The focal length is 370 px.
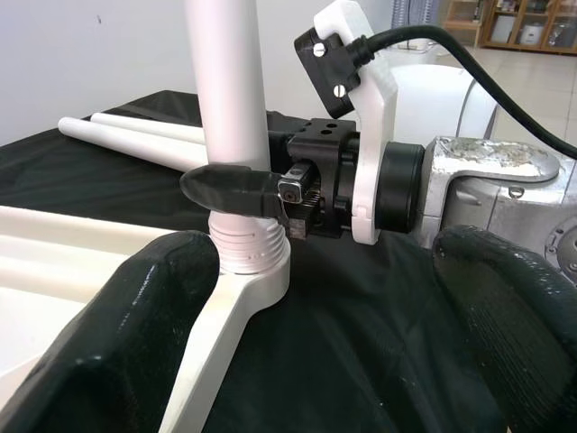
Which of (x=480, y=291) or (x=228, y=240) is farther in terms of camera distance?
(x=228, y=240)

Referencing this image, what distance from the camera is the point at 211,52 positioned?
0.592 feet

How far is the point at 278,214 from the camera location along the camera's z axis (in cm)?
18.2

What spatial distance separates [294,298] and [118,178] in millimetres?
262

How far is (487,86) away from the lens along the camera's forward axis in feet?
0.574

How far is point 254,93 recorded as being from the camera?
192 mm

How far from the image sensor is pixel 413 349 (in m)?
0.211

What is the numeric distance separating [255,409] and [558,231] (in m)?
0.166

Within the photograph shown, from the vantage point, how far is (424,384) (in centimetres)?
19.6

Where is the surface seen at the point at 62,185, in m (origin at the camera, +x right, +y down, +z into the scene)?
(-0.249, -0.034, 0.397)

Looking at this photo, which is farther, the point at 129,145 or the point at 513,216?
the point at 129,145

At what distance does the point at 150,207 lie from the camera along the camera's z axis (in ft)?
1.119

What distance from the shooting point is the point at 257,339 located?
22.5cm

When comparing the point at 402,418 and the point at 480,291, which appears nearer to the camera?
the point at 480,291

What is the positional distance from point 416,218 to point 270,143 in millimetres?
92

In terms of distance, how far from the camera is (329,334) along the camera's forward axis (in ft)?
0.733

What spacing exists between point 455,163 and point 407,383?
12.0cm

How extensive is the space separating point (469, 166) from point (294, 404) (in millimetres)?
145

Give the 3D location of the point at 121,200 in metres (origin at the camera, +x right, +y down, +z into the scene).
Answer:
(-0.167, -0.015, 0.358)

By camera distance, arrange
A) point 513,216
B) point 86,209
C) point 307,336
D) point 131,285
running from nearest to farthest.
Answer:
point 131,285, point 513,216, point 307,336, point 86,209

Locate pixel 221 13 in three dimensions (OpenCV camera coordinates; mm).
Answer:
(-33, -96, 172)

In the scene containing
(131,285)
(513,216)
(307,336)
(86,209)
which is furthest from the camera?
(86,209)

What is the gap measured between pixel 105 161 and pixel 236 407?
355 mm
